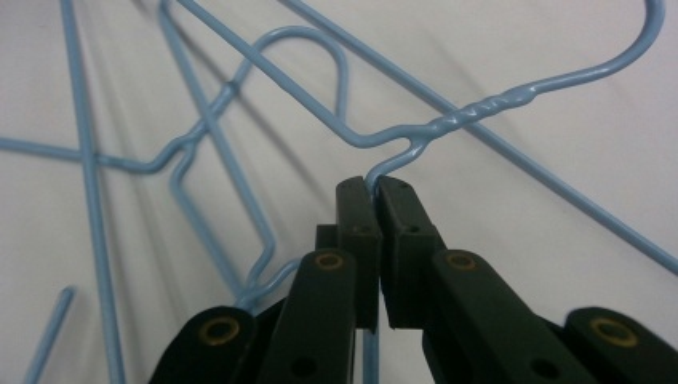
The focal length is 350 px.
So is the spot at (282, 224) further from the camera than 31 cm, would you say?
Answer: Nope
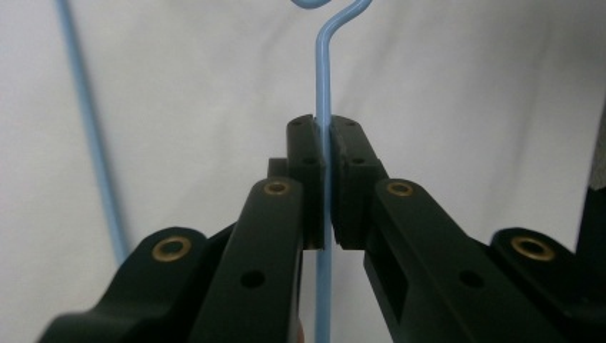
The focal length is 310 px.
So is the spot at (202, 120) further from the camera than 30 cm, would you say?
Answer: Nope
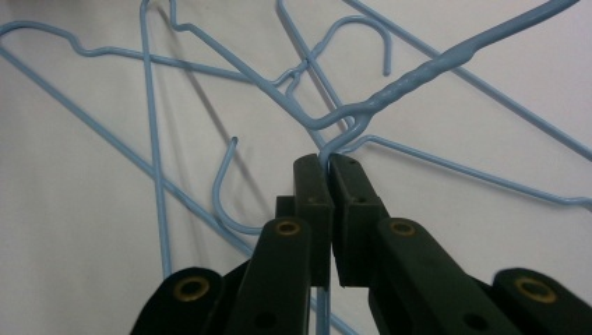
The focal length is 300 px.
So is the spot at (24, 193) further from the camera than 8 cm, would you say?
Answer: Yep
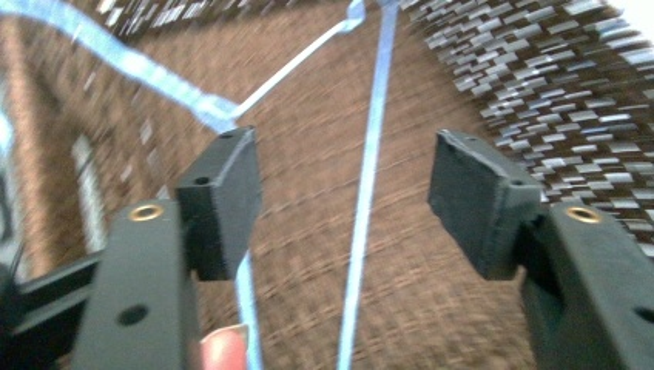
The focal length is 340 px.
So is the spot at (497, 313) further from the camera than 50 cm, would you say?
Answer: Nope
